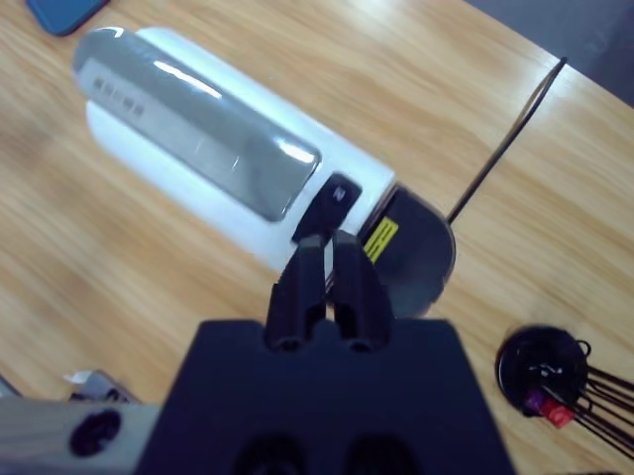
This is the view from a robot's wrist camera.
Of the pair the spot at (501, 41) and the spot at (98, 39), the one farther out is the spot at (501, 41).
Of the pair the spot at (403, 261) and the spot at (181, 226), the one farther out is the spot at (181, 226).
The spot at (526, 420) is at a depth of 36.5 cm.
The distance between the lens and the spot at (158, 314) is 39.7 cm.
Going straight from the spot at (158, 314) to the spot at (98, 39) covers 32.0 cm.
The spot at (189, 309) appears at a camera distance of 39.5 cm.
